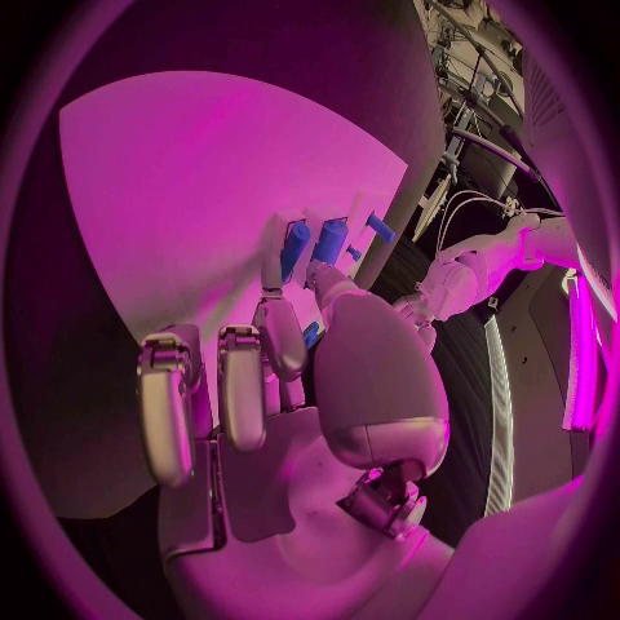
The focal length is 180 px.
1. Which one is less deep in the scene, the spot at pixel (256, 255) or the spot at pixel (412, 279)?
the spot at pixel (256, 255)
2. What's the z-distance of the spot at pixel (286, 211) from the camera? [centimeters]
12.2 cm
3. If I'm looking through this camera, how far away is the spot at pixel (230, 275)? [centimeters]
11.9 cm
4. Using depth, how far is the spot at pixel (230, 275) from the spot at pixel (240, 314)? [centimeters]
4.3 cm
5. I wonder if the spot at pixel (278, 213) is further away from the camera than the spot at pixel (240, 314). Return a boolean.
false
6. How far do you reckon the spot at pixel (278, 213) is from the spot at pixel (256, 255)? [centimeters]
3.0 cm
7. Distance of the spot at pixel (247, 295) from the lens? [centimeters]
14.7 cm
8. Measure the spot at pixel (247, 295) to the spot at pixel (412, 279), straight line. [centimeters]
192.1 cm
